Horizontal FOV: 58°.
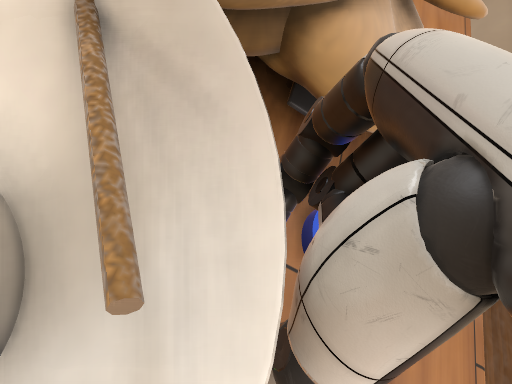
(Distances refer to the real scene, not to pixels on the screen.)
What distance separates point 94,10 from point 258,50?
0.17 metres

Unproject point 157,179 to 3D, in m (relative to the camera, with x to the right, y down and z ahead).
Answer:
(-0.034, -0.004, 0.160)

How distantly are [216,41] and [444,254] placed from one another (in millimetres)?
94

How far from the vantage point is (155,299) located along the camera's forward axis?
0.14m

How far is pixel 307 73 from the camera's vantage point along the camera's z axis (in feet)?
1.00

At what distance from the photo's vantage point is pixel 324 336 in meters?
0.12

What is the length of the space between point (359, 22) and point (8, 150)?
0.24 metres

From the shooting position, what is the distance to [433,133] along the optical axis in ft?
0.37

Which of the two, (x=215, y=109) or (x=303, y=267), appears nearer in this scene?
(x=303, y=267)

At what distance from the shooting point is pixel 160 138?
0.528 ft

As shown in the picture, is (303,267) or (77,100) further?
(77,100)

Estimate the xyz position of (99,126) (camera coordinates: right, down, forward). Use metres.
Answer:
(-0.042, -0.018, 0.125)

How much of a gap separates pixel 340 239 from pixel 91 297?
0.324 feet

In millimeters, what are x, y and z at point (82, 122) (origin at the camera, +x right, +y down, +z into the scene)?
(-67, -27, 181)

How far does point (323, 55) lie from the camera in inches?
12.11

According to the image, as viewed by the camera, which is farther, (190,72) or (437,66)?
(190,72)

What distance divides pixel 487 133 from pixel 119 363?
0.12 meters

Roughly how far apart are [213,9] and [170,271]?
8.3cm

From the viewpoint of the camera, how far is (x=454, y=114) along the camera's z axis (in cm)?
10.8

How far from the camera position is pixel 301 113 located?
1.130 ft

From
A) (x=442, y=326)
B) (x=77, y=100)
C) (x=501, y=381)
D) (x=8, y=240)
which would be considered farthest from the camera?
(x=501, y=381)

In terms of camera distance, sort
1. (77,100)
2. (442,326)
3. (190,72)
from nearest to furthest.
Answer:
1. (442,326)
2. (190,72)
3. (77,100)

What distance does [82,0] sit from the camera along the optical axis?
16.1cm
